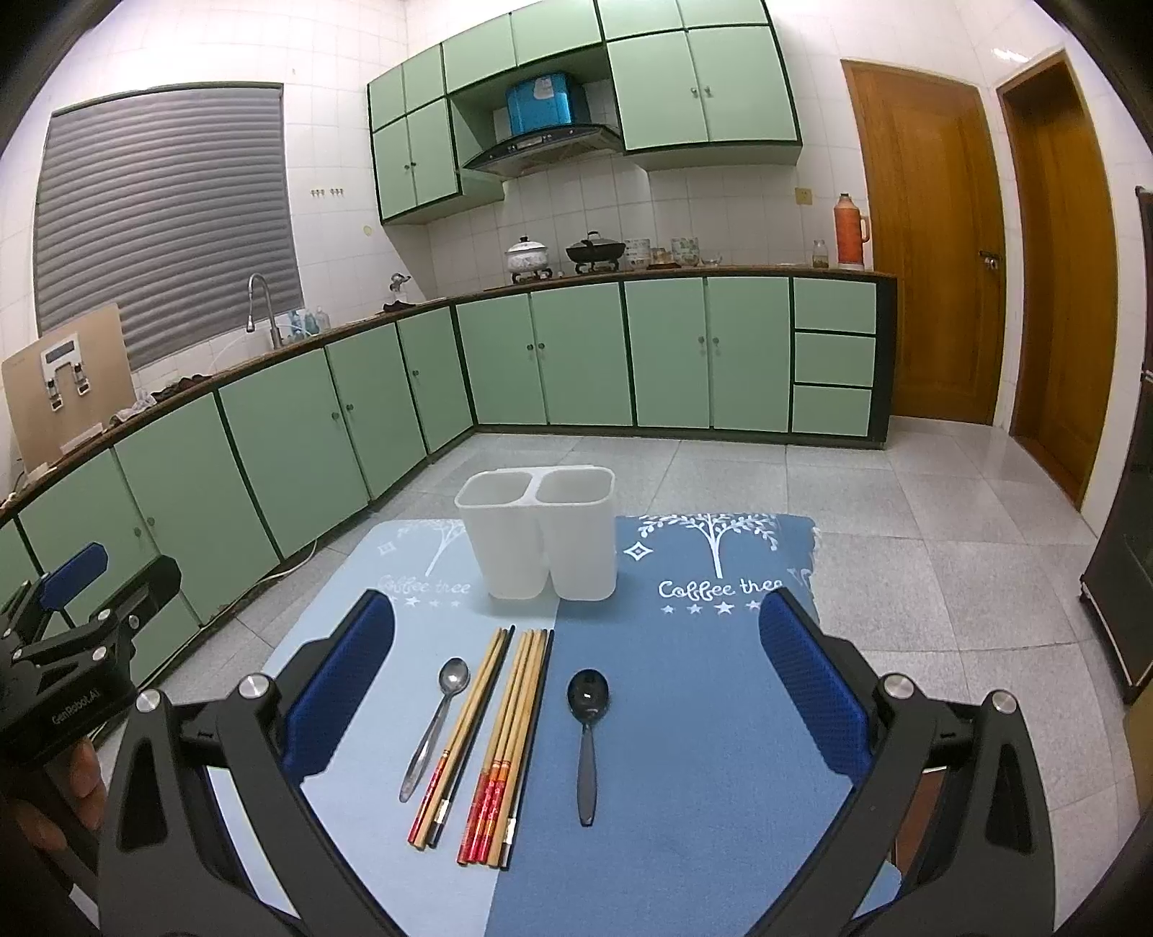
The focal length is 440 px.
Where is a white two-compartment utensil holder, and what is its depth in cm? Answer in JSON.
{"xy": [530, 522], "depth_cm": 41.2}
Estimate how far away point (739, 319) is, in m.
1.693
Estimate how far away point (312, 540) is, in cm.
150.7
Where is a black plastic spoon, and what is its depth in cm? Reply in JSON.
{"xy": [586, 687], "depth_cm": 33.1}
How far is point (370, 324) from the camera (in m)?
1.699
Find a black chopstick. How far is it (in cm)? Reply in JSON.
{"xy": [474, 730], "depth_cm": 31.3}
